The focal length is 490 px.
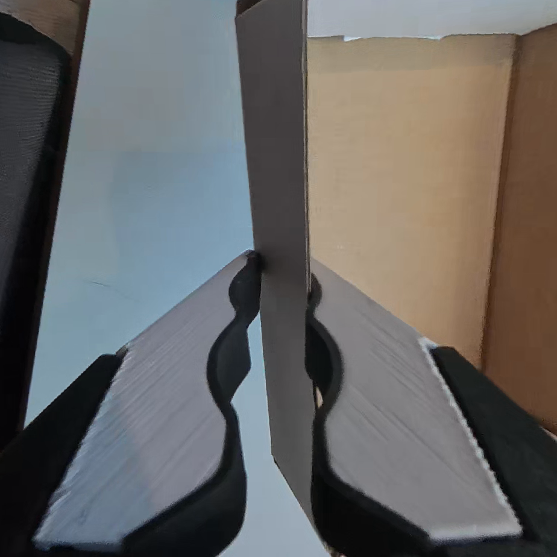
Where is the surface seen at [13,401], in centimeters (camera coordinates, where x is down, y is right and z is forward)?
(8.6, -18.1, 32.7)

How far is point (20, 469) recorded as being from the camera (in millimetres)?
70

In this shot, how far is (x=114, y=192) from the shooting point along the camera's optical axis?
29.4 centimetres

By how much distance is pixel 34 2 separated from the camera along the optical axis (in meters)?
0.851

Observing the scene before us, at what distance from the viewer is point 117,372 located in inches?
3.52

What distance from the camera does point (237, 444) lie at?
0.246 ft

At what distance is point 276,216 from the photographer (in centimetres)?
12.1

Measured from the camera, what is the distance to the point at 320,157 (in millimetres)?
154

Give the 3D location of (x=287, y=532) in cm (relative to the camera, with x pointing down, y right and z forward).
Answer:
(28.5, 1.0, 52.0)

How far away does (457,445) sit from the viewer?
0.075m

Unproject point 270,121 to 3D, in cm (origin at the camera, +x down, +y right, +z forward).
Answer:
(-3.5, -0.2, 11.5)

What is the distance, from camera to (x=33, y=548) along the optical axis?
2.37 inches
